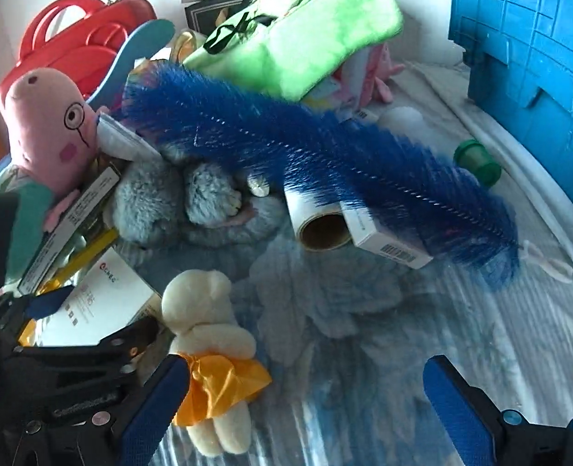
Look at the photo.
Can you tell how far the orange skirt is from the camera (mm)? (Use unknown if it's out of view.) 145
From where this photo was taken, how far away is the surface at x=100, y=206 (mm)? 214
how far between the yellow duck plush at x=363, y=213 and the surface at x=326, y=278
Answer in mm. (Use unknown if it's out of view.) unknown
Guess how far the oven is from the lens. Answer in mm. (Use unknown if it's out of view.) unknown
